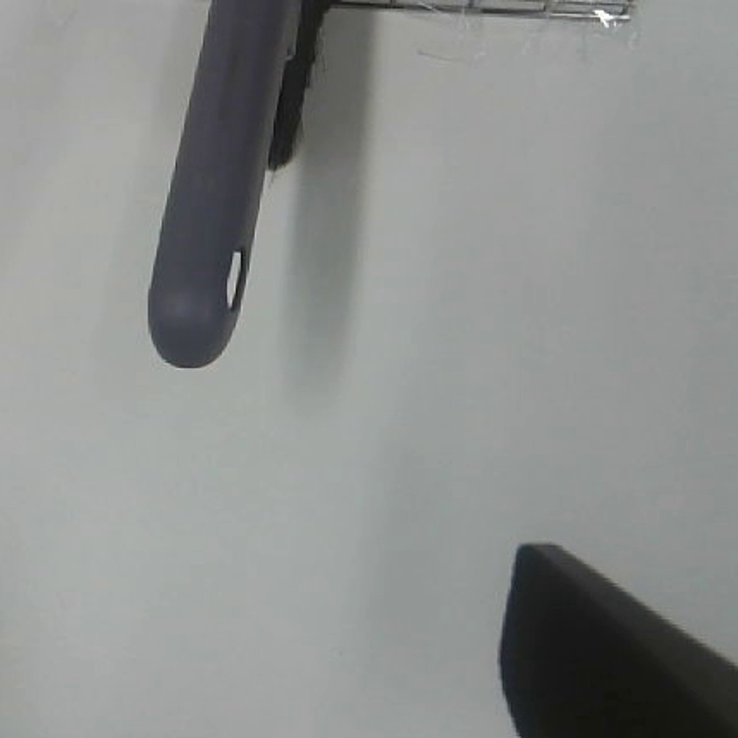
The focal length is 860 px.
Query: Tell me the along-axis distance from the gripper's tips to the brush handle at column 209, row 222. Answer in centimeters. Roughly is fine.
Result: about 16 cm
